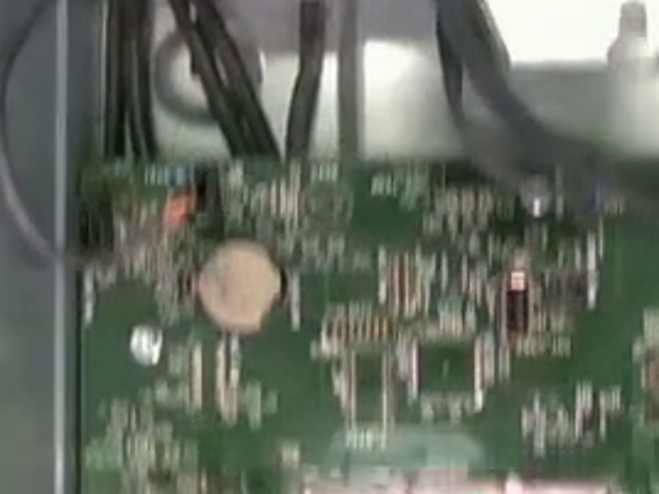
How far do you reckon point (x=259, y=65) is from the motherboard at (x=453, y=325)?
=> 84mm or so.
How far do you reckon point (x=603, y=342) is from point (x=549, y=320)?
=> 14mm or so.
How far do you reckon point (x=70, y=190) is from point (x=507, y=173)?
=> 104mm or so.
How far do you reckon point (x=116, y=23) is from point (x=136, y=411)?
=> 99mm or so.
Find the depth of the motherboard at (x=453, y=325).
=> Close to 234mm.
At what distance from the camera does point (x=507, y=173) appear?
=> Roughly 231mm from the viewpoint.
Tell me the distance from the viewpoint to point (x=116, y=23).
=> Estimated at 257mm.
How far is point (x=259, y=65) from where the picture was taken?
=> 254mm, roughly.
